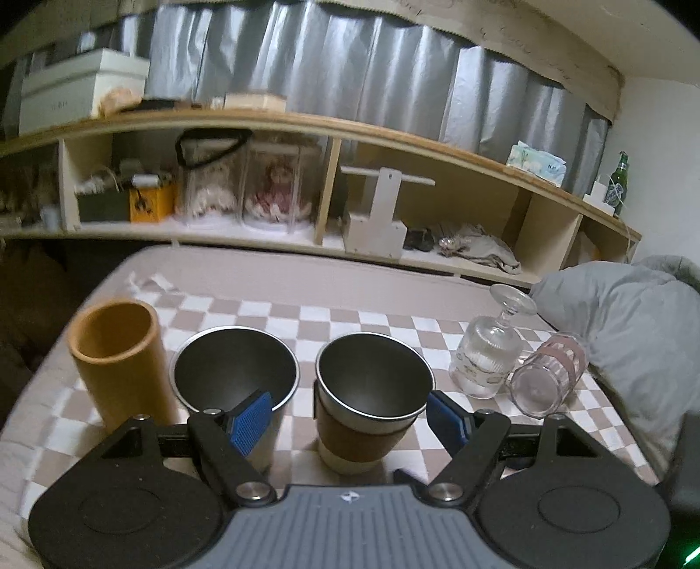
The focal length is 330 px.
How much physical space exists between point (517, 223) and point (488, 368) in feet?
2.856

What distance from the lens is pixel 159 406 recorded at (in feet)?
0.649

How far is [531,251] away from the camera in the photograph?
938 mm

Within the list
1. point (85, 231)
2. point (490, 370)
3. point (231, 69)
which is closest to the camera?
point (490, 370)

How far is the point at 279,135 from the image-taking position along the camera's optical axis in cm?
64.5

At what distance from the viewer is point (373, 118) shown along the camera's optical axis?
843 millimetres

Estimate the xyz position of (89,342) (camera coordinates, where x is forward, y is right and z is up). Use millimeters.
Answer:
(180, -186, -16)

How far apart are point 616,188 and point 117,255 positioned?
1597mm

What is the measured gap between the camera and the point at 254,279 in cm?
56.5

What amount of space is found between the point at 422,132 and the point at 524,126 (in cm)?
39.7

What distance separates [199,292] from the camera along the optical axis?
0.494 m

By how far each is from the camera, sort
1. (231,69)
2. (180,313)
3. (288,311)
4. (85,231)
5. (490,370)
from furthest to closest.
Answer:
(231,69) → (85,231) → (288,311) → (180,313) → (490,370)

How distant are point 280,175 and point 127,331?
0.625m

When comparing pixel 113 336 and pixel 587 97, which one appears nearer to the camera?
pixel 113 336

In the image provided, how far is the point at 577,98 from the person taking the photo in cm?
75.4

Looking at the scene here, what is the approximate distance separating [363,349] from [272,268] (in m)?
0.418

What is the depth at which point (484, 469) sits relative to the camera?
0.069 metres

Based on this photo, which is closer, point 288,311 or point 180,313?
point 180,313

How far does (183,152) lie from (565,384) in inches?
32.87

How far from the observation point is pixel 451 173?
88.8 cm

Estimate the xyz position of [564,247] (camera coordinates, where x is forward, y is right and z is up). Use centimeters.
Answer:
(78.8, 62.8, 21.0)

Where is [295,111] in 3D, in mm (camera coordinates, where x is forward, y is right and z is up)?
(797, -155, 597)

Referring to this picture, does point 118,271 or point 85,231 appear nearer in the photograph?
point 118,271
